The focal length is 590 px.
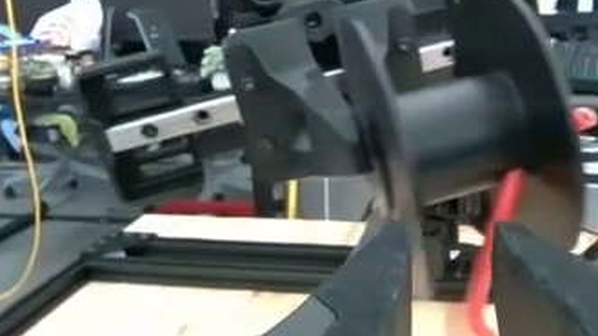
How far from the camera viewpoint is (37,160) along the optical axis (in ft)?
11.824

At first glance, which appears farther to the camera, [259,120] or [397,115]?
[259,120]

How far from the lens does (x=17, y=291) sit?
99.59 inches

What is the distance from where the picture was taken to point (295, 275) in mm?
618

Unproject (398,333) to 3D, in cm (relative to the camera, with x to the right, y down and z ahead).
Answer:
(1.4, 2.2, 7.8)

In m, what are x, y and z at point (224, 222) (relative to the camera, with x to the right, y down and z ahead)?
(-0.094, 0.071, 0.794)

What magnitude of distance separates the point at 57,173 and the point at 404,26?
3.678 m

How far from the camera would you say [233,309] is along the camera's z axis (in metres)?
0.594

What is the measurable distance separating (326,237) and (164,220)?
0.235 m

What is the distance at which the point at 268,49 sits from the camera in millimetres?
209

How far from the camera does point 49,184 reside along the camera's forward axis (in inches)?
142.30

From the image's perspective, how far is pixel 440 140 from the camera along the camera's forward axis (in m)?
0.139

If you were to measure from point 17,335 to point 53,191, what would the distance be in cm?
326.7

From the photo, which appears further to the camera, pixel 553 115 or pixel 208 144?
pixel 208 144

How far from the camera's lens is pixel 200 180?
0.807 ft

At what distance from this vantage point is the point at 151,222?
816 mm

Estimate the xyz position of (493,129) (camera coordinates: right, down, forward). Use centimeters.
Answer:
(4.8, -0.9, 13.9)

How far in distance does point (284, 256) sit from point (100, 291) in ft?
0.634

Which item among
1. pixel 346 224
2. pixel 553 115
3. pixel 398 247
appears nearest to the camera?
pixel 398 247

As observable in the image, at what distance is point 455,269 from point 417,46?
40.0cm

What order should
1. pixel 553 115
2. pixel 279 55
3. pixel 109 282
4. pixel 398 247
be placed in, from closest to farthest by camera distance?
pixel 398 247, pixel 553 115, pixel 279 55, pixel 109 282

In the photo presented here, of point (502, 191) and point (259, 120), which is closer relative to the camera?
point (502, 191)

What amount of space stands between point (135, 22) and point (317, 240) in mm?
2687
